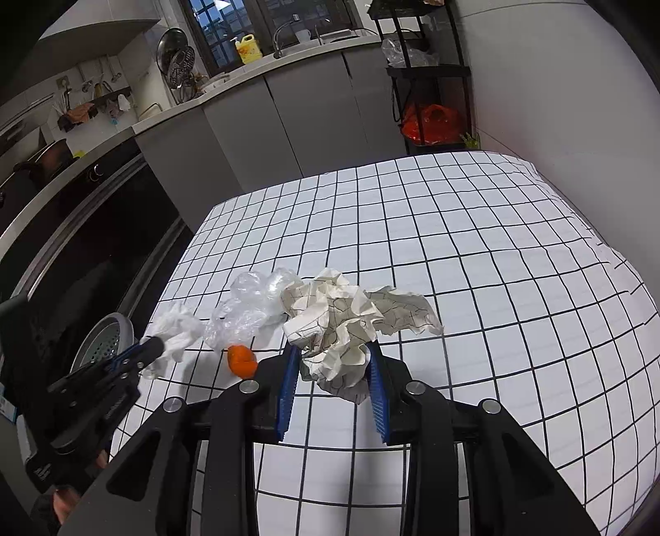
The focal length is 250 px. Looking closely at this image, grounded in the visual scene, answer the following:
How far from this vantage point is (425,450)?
0.050 meters

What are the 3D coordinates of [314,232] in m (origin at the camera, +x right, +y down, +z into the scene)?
(-0.025, -0.071, 0.364)

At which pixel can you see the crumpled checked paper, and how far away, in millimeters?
[351,322], 98 millimeters

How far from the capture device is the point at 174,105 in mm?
1040

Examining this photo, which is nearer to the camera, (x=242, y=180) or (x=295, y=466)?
(x=295, y=466)

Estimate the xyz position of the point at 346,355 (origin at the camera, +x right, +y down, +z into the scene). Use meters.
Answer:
(0.006, 0.030, 0.098)

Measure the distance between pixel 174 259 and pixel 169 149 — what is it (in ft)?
1.453

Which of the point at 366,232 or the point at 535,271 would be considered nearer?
the point at 535,271

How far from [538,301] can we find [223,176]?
129.8 cm

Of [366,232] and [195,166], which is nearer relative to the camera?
[366,232]

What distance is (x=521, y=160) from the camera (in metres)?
0.375

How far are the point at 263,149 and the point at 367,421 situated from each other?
1251 mm

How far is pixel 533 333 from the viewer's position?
0.570 feet

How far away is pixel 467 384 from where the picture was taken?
0.562 feet

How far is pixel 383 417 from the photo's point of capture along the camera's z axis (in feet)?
0.226

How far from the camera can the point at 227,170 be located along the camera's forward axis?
1.136 m

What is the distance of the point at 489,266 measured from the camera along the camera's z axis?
0.780ft

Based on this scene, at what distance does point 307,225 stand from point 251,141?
3.209ft
